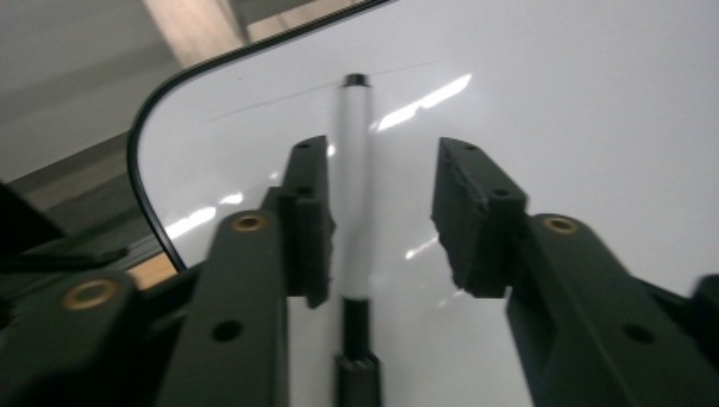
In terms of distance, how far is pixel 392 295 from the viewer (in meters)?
0.14

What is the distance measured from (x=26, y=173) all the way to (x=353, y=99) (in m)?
1.54

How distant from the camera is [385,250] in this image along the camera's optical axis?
14.1cm

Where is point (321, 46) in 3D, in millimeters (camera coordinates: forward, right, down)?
(132, -14, -57)

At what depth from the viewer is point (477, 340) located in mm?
146

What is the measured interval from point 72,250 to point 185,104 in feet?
4.40

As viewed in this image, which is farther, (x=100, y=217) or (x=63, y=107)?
(x=100, y=217)

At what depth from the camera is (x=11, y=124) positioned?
107.2cm

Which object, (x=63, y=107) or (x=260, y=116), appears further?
(x=63, y=107)

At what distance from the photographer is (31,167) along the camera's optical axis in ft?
3.94

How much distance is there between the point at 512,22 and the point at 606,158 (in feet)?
0.26

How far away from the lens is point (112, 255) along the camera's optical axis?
1.14m

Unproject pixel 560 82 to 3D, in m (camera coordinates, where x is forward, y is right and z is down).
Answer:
(0.166, 0.091, -0.055)

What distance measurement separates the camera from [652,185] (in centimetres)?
17.6

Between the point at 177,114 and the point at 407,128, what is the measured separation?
0.274ft

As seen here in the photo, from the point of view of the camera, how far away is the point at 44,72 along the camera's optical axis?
39.76 inches

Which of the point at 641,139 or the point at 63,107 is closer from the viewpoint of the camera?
the point at 641,139

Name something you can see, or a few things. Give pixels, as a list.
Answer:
- white marker (353, 170)
